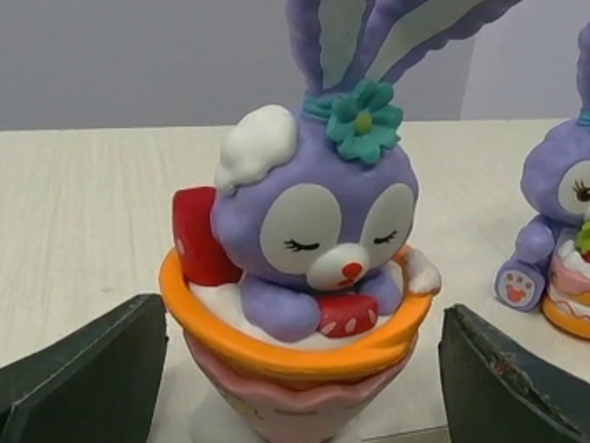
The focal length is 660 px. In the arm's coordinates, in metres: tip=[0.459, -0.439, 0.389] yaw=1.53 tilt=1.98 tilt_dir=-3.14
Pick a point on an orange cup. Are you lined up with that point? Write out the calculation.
Orange cup: pixel (309, 283)
Spot straight below the gripper: (292, 387)
Gap right in the picture ≈ 0.000 m
Gap up in the picture ≈ -0.027 m, ignoring height (the point only appears above the landing spot because of the viewpoint)
Picture right, in the arm's axes = (cos(yaw), sin(yaw)) = (cos(1.53), sin(1.53)) = (0.041, 0.999)
Picture up, in the arm's axes = (-sin(yaw), cos(yaw)) = (-0.999, 0.041)
Move = gap right * picture right + gap up * picture up = 0.000 * (0.041, 0.999) + (-0.027) * (-0.999, 0.041) = (0.027, -0.001) m
Goal = tip + move = (0.459, -0.439) + (0.027, -0.001) = (0.486, -0.440) m
Distance to move = sqrt(0.027^2 + (-0.001)^2) = 0.027 m
Lined up (within 0.02 m)? 0.027 >= 0.02, so no
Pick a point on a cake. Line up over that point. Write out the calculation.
Cake: pixel (589, 209)
Spot straight below the gripper: (292, 387)
Gap right in the picture ≈ 0.075 m
Gap up in the picture ≈ 0.039 m
Picture right, in the arm's axes = (cos(yaw), sin(yaw)) = (cos(1.53), sin(1.53)) = (0.041, 0.999)
Picture up, in the arm's axes = (-sin(yaw), cos(yaw)) = (-0.999, 0.041)
Move = gap right * picture right + gap up * picture up = 0.075 * (0.041, 0.999) + 0.039 * (-0.999, 0.041) = (-0.036, 0.077) m
Goal = tip + move = (0.459, -0.439) + (-0.036, 0.077) = (0.423, -0.362) m
Distance to move = sqrt((-0.036)^2 + 0.077^2) = 0.085 m
Lined up before the move (within 0.02 m)? 0.085 >= 0.02, so no
